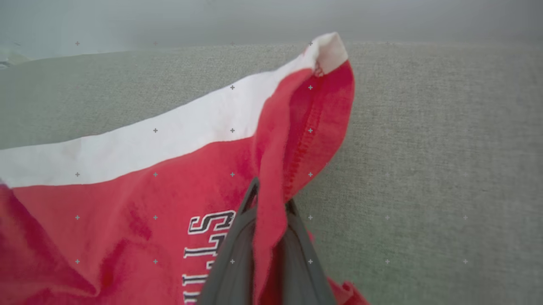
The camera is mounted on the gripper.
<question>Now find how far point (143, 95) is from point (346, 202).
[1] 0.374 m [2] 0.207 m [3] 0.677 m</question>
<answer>2</answer>
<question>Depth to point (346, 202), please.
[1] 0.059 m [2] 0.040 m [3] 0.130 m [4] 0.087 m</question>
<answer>3</answer>
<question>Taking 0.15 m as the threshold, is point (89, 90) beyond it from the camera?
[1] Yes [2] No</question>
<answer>1</answer>
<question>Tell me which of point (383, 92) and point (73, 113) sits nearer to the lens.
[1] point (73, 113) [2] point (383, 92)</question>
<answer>2</answer>
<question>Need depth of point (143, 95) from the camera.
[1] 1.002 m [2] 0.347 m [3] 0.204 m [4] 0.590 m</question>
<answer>3</answer>
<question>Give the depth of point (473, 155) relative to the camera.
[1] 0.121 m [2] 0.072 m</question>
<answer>1</answer>
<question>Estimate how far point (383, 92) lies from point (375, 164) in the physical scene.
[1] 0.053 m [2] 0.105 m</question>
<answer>1</answer>
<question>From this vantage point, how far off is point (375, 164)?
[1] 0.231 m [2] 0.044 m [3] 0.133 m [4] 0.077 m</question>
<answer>3</answer>
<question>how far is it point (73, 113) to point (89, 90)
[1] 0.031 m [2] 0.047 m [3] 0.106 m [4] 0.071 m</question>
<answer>1</answer>
